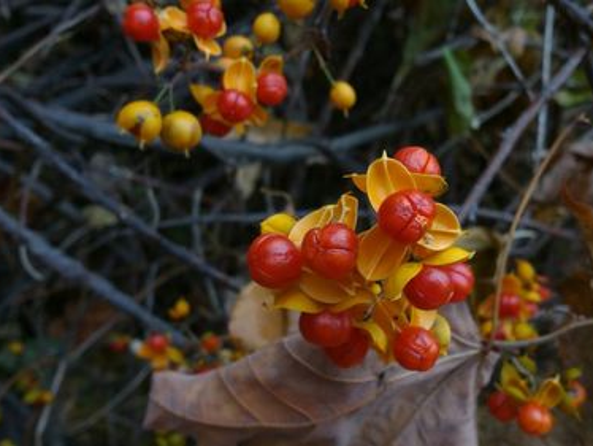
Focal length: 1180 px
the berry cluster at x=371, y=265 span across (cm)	2.6
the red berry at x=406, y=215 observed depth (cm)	14.8
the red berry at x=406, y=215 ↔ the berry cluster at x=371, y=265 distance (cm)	0.9
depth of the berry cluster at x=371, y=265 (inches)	6.0
